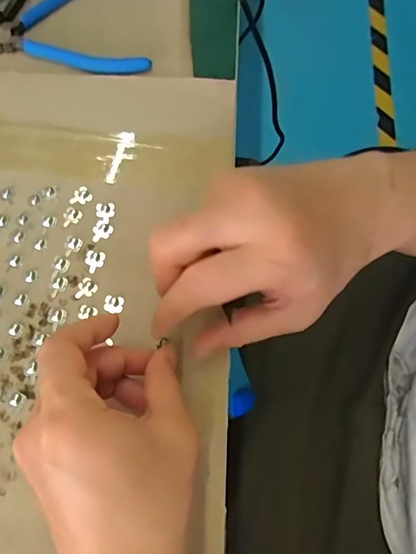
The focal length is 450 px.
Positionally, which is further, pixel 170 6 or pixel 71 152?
pixel 170 6

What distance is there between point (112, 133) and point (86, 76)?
0.198 ft

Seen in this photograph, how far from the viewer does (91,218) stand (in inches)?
12.59

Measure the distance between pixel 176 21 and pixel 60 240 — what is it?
0.717 feet

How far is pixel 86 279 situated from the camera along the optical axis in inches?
11.93

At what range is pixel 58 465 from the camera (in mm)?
179

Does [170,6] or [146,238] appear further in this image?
[170,6]

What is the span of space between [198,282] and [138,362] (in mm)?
71

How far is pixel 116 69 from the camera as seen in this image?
367 mm

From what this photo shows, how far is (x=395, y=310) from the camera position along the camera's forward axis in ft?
1.43

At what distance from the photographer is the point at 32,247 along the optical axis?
307mm

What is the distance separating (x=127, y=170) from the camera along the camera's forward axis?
13.15 inches

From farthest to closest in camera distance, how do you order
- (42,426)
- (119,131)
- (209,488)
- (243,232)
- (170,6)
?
(170,6)
(119,131)
(209,488)
(243,232)
(42,426)

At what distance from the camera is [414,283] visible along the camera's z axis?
432 mm

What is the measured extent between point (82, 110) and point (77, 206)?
0.09 m

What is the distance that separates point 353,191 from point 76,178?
7.58 inches

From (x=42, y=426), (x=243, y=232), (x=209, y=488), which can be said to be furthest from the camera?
(x=209, y=488)

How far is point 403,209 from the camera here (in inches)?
10.72

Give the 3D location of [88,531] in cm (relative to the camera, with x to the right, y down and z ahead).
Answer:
(-5.1, 11.0, 17.9)

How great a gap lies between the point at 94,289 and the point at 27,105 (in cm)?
16.6

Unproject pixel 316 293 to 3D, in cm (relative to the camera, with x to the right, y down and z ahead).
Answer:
(5.4, 0.9, 23.8)

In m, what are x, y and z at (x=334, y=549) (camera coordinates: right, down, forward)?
(0.102, 0.224, 0.368)
